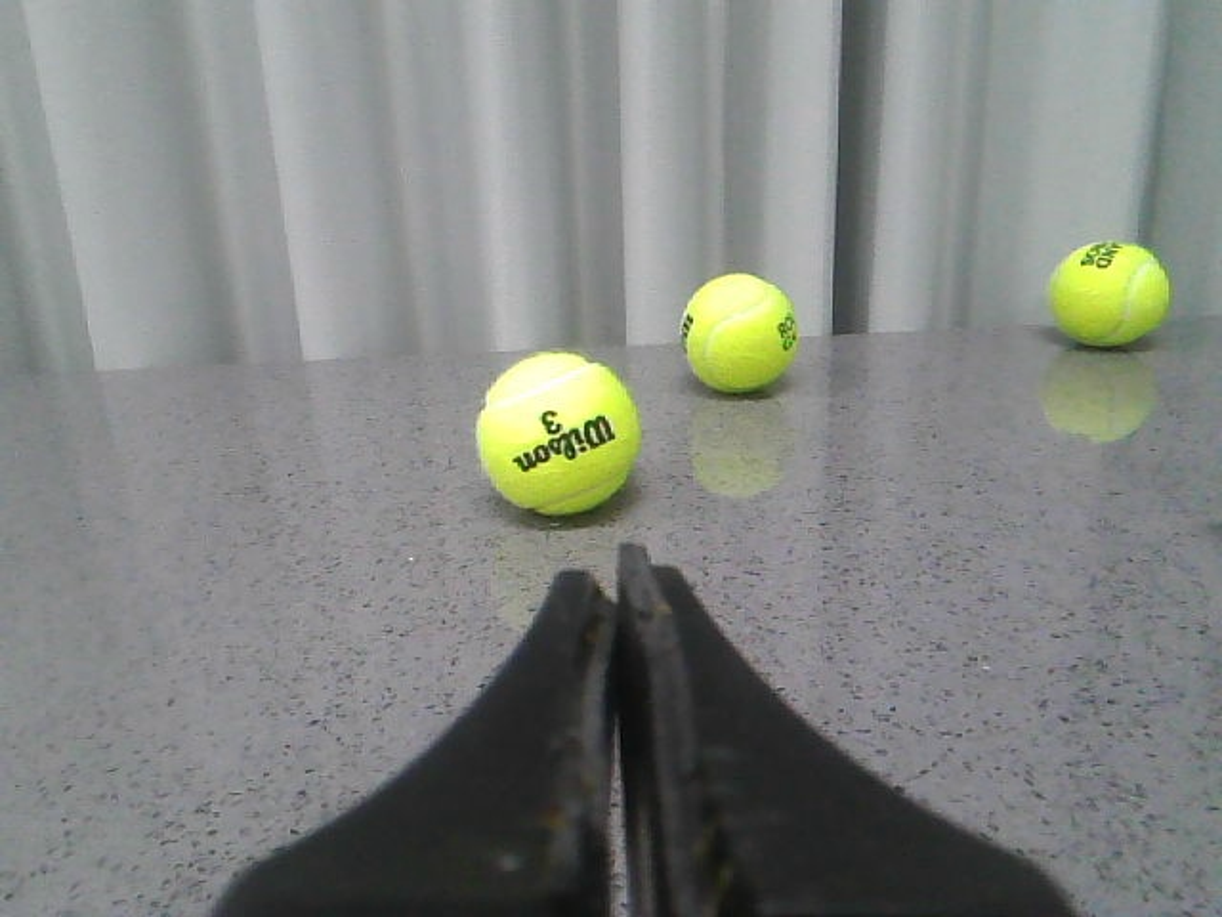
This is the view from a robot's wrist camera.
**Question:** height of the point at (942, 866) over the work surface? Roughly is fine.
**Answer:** 12 cm

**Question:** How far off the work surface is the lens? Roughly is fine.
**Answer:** 17 cm

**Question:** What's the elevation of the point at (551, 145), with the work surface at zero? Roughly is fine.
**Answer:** 14 cm

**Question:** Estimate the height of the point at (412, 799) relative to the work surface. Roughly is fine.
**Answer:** 12 cm

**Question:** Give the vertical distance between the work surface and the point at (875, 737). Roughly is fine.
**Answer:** 0 cm

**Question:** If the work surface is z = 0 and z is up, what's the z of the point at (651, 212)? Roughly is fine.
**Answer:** 9 cm

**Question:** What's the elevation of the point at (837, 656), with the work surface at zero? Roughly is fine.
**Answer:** 0 cm

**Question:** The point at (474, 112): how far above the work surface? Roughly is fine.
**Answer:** 16 cm

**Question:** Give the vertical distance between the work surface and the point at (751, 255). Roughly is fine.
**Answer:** 5 cm

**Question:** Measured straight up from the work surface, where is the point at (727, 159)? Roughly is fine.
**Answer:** 12 cm

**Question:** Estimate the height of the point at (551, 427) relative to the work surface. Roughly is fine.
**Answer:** 5 cm

